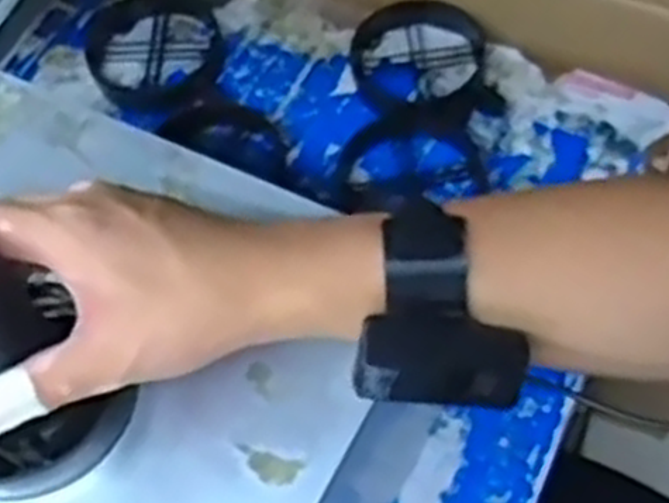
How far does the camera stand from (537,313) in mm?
451

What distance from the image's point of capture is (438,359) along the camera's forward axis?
0.421 meters

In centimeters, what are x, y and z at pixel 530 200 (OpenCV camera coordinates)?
(8.8, -2.3, 46.2)

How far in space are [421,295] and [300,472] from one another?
0.105 m

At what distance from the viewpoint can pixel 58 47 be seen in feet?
2.736

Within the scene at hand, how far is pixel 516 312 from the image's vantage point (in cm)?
45.0

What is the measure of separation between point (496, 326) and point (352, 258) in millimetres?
70

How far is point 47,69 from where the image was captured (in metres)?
0.830

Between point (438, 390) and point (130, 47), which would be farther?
point (130, 47)

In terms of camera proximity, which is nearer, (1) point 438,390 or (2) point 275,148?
(1) point 438,390

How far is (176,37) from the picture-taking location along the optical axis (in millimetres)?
821

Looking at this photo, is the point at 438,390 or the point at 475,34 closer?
the point at 438,390

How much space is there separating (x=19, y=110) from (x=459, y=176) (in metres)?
0.291

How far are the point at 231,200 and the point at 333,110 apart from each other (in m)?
0.237

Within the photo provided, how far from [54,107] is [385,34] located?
295mm

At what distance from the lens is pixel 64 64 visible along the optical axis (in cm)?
82.8

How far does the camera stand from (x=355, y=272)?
17.25 inches

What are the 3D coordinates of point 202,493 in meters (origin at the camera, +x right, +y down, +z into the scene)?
(-0.059, 0.109, 0.484)

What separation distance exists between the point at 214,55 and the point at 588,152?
0.968 feet

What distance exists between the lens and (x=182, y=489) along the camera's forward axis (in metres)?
0.485

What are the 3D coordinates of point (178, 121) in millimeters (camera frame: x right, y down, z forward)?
(-112, -94, 771)
